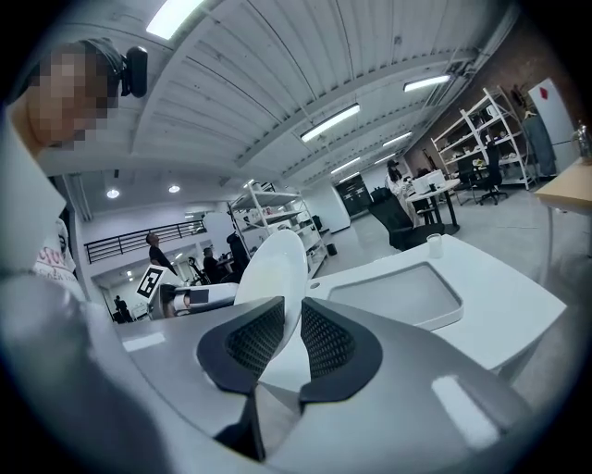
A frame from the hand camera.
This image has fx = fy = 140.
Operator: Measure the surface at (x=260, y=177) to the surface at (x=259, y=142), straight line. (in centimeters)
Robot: 96.3 cm
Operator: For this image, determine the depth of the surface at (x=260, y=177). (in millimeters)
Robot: 2963 mm
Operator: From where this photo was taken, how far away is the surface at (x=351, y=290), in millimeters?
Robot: 432 mm
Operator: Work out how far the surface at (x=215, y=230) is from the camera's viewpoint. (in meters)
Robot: 6.389 m
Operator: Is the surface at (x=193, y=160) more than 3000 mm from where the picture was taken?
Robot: no
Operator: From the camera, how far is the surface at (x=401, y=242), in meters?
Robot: 1.120 m
